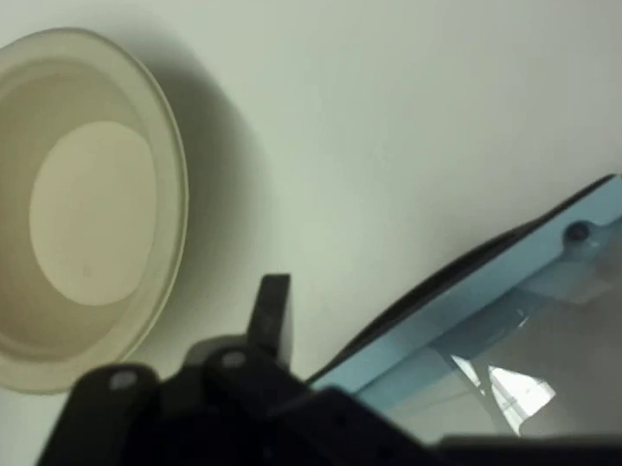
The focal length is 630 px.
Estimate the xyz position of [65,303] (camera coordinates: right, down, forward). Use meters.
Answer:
(-0.119, 0.034, 0.315)

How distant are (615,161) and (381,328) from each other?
0.097m

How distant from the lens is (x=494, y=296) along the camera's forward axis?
0.184 meters

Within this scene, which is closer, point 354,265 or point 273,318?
point 273,318

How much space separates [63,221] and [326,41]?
162mm

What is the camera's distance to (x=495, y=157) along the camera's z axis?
0.750 feet

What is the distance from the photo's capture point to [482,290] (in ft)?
0.605

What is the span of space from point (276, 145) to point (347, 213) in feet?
0.145

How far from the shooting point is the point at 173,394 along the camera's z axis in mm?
115

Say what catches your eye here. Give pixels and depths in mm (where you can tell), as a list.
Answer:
- dark handle [484, 254]
- beige bowl [54, 207]: 325 mm

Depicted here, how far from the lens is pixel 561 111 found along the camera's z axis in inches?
8.60

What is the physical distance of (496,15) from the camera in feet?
0.751

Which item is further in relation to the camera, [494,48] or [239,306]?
[239,306]

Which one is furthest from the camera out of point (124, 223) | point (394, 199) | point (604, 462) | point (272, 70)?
point (124, 223)

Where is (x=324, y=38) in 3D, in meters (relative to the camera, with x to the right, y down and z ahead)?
(0.006, -0.081, 0.260)

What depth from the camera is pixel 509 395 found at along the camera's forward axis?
22.5 centimetres

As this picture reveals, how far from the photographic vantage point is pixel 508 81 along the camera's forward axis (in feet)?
0.744

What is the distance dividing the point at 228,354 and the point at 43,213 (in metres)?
0.245
